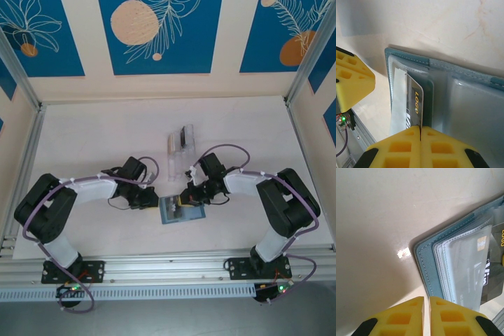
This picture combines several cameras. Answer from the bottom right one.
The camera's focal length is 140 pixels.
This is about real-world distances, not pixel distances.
Distance of pixel [482, 275] relative to pixel [493, 234]? Reply in plain English.
Answer:
It comes to 3.7 cm.
I'd like the distance from the camera to the card holder at [423, 262]. Reply in plain English.
Answer:
Roughly 9.4 cm.
How far is pixel [459, 200] from me, looking through this camera? Reply in plain English.
Answer:
Approximately 9.8 cm.
